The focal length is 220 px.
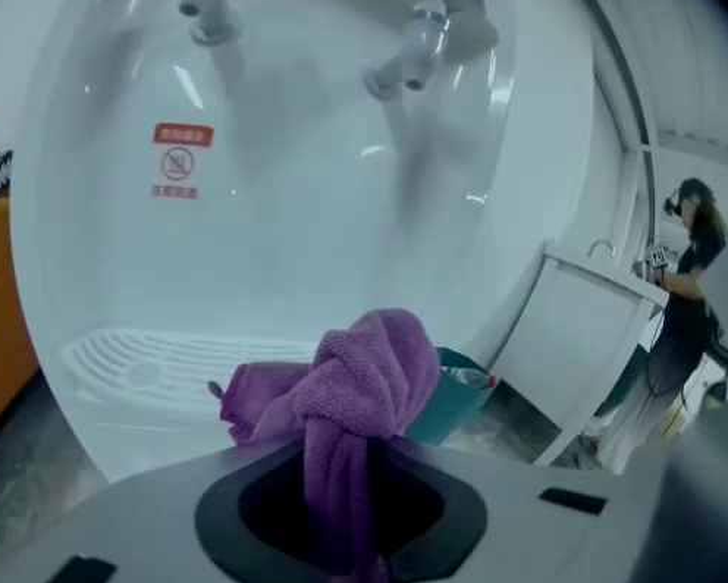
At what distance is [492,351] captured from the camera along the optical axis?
96.3cm

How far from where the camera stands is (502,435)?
823 mm

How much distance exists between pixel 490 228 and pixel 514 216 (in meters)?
0.136

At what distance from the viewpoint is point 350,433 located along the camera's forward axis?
0.083 metres

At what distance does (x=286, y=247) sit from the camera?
1.496 feet

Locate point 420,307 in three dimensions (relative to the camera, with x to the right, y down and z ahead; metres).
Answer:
(0.173, 0.048, 0.672)

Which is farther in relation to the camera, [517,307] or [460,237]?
[517,307]

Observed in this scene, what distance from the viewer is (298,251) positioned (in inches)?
18.50

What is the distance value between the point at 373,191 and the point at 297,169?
17.5 centimetres

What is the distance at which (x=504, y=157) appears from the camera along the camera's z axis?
61.8cm

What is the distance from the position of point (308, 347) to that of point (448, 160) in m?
0.621

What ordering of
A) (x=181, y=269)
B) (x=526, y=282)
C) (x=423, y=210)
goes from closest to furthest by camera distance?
1. (x=181, y=269)
2. (x=423, y=210)
3. (x=526, y=282)

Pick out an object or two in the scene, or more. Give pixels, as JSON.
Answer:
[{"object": "white plastic water dispenser", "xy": [301, 221]}, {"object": "purple terry cloth", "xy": [367, 375]}]

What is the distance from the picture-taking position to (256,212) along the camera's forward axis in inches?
15.95

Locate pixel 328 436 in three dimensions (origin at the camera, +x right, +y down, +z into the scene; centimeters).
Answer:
(-1.4, 6.0, 7.8)

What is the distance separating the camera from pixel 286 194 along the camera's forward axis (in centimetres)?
42.0

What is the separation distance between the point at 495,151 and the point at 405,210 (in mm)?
386

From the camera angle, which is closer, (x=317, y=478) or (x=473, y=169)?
(x=317, y=478)
